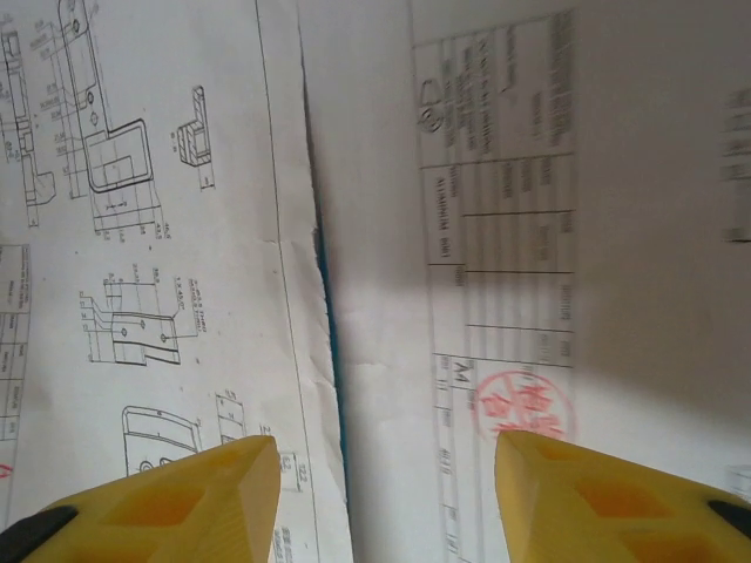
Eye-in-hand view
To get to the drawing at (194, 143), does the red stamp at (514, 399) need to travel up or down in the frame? up
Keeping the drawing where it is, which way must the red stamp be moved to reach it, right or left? left
